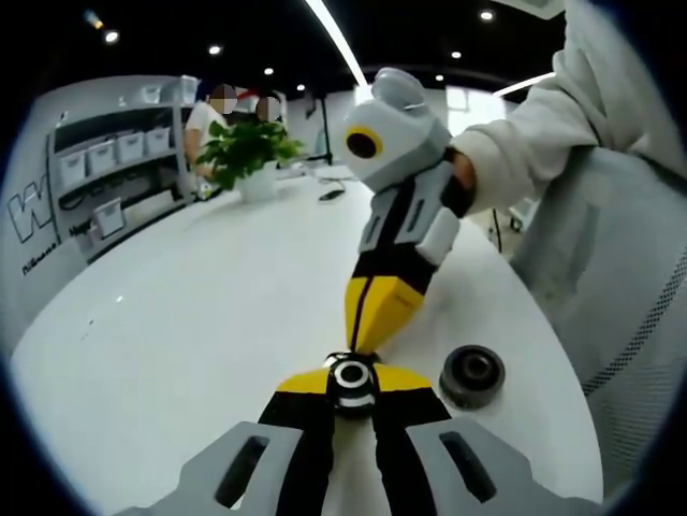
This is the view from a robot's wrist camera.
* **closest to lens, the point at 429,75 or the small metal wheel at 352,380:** small metal wheel at 352,380
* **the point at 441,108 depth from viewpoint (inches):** 149.4
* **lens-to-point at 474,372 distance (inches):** 4.3
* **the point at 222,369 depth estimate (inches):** 5.6
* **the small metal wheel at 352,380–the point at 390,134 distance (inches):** 6.0
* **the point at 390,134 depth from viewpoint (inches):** 5.1
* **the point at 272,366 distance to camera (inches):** 5.9
